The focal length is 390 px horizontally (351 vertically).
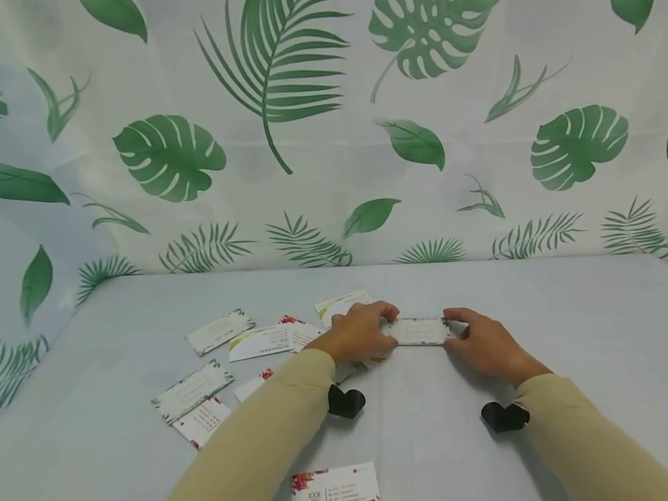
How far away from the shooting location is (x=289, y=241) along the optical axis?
69.7 cm

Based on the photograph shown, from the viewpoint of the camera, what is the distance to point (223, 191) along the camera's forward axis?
642 mm

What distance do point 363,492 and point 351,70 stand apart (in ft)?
1.764

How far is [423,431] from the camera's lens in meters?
0.456

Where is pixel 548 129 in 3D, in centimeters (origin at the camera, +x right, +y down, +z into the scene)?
(30.1, -18.8, 52.0)

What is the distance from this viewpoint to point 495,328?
1.536 feet

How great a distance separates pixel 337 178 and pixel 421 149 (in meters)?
0.135

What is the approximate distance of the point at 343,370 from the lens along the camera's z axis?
0.524m

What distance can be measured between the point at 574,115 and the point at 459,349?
1.268ft

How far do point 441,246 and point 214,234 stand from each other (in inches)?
15.61

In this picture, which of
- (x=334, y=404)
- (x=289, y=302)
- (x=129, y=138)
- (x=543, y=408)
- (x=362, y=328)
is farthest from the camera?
(x=289, y=302)

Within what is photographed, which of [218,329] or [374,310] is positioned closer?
[374,310]

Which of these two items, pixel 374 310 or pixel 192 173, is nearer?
pixel 374 310

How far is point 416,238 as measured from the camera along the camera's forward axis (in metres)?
0.671

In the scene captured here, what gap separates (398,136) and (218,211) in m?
0.322

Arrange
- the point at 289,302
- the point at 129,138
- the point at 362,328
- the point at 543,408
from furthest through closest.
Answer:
the point at 289,302 > the point at 129,138 > the point at 362,328 > the point at 543,408

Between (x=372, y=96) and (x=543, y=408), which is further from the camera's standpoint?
(x=372, y=96)

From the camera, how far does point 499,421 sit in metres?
0.425

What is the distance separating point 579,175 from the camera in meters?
0.573

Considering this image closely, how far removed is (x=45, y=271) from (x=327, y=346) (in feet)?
1.373

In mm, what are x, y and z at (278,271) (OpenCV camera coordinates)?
(-101, 43, 740)

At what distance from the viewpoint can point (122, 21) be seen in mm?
482

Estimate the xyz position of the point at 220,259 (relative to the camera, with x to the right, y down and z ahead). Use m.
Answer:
(-0.203, 0.018, 0.733)
